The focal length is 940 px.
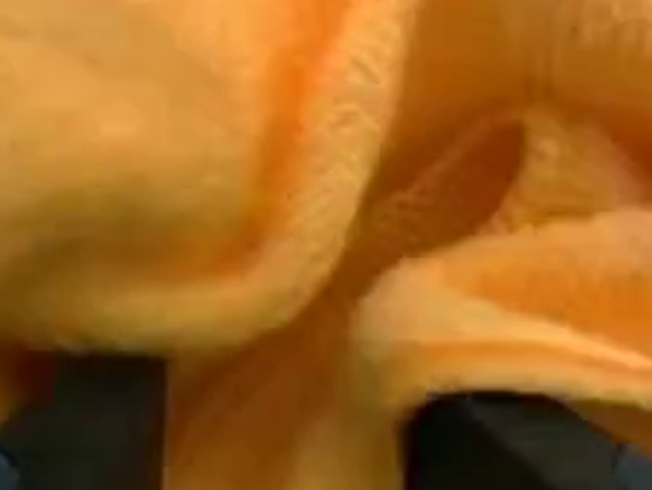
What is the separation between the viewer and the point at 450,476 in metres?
0.086

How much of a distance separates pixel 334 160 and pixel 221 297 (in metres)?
0.017

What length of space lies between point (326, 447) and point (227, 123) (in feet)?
0.117

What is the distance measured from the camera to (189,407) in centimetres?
10.0

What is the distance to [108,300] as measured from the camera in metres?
0.089

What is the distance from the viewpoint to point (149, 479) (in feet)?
0.288

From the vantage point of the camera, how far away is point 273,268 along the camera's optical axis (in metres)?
0.089

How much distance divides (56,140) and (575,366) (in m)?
0.051

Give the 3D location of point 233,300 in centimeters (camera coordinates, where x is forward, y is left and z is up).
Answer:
(8.9, 0.9, -0.5)

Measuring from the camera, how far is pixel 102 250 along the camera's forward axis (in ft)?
0.288

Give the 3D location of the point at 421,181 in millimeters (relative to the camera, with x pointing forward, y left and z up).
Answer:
(104, -10, 7)

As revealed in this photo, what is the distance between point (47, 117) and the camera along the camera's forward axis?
3.26 inches

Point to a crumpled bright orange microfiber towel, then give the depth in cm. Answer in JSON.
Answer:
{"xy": [224, 114], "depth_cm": 8.8}

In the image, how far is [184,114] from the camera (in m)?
0.087

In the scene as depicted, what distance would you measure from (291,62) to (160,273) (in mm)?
25
